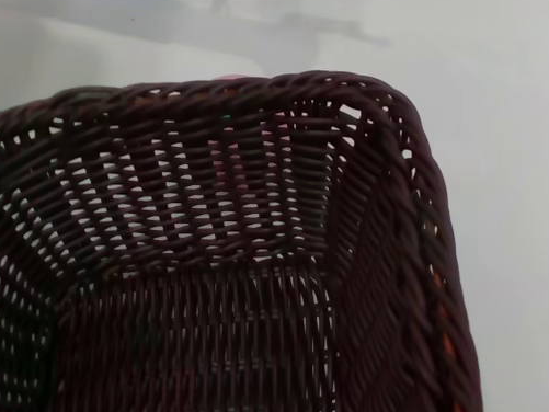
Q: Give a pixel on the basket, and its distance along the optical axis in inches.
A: (247, 276), 15.4 in
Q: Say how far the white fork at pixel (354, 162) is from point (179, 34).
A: I don't see the white fork anywhere in the frame.
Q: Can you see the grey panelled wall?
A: No.
